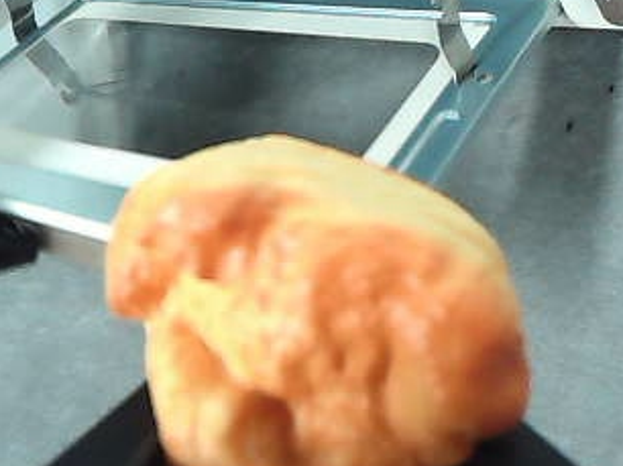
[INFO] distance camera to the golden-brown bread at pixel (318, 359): 9 centimeters
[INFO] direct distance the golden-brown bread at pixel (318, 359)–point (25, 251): 33 centimeters
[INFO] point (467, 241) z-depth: 10 centimeters
